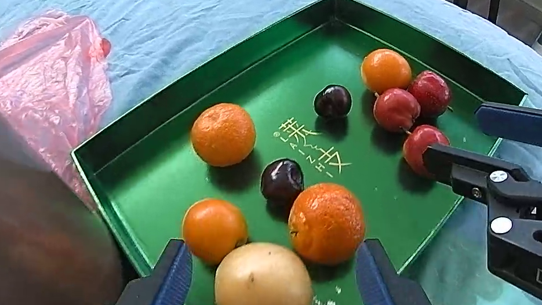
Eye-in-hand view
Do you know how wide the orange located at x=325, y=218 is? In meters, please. 0.041 meters.
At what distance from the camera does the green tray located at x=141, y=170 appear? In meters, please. 0.260 meters.
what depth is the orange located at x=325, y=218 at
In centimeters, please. 18.1 centimeters.
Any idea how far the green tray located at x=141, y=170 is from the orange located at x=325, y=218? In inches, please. 5.9 inches.
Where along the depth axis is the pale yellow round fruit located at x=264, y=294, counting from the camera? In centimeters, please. 16.0 centimeters.
